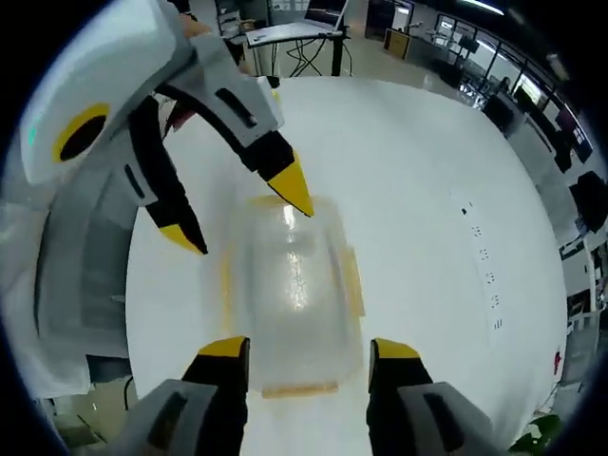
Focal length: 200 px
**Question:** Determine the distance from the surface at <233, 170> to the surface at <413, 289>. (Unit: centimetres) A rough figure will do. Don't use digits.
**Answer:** Thirty-two centimetres

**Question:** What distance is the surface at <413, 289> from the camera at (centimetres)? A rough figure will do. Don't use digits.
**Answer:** Twenty-three centimetres

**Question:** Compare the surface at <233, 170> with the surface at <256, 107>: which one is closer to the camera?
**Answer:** The surface at <256, 107>

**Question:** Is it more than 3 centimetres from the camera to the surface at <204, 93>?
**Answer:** Yep

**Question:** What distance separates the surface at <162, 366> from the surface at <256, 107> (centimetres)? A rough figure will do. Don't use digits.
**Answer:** Thirty-one centimetres

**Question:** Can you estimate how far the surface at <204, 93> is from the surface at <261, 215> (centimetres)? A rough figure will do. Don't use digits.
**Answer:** Twenty-one centimetres

